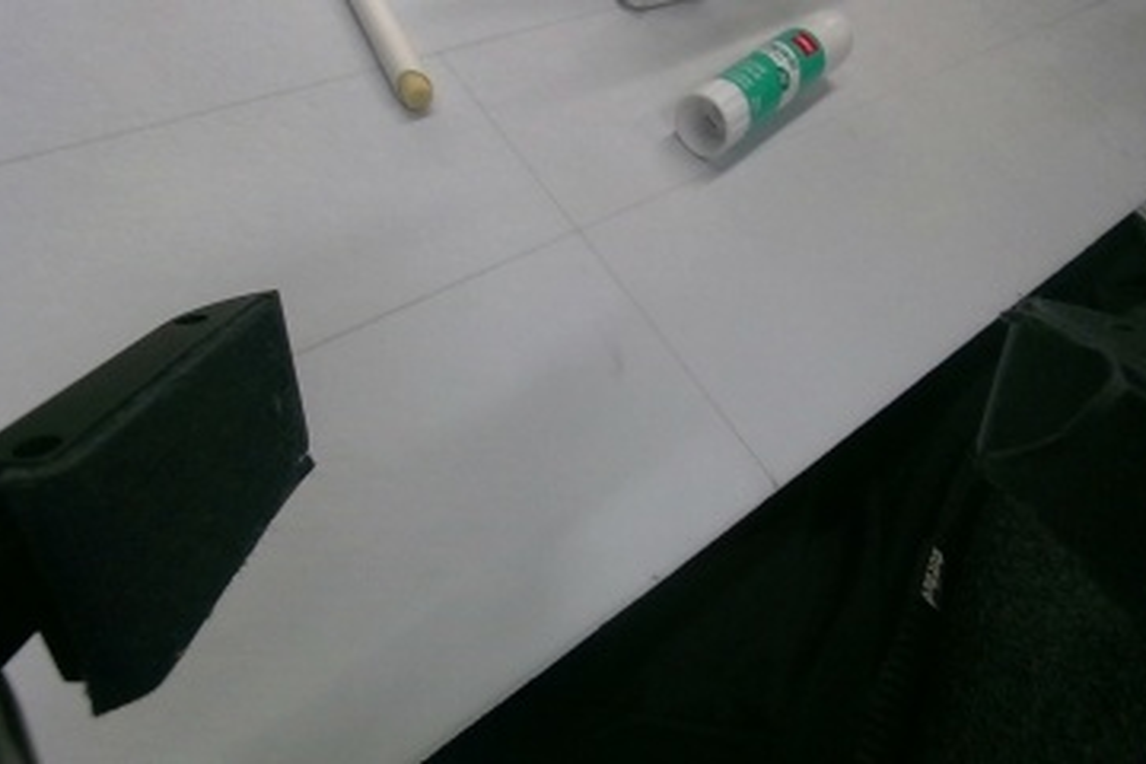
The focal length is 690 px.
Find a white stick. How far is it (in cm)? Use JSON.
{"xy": [399, 62], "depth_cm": 23.6}
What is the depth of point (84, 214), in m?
0.194
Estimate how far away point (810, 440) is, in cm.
22.2
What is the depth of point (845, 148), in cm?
29.3
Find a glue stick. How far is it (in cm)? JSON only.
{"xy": [727, 106], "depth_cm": 24.9}
